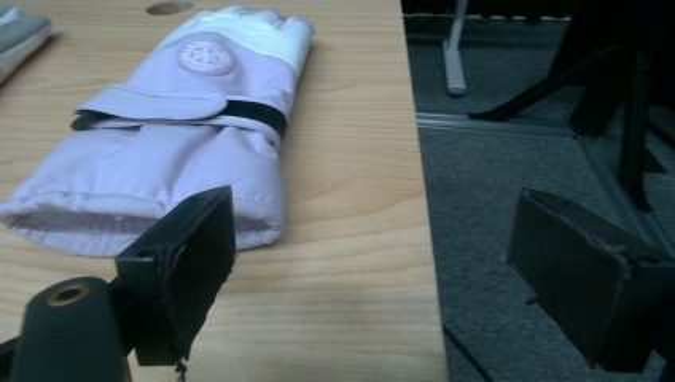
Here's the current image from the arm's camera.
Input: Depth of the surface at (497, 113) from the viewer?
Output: Looks like 1.220 meters.
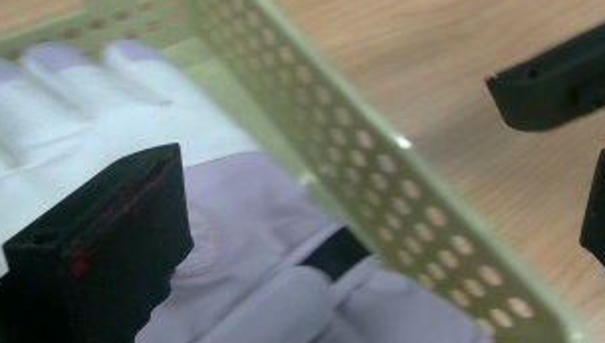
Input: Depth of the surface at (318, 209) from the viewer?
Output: Looks like 0.182 meters.
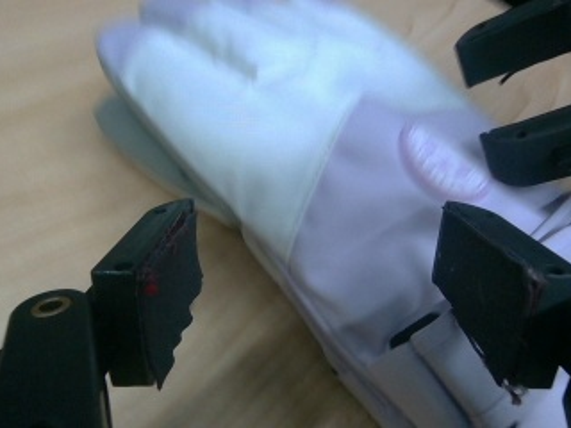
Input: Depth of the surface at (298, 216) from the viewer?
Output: Looks like 0.101 meters.
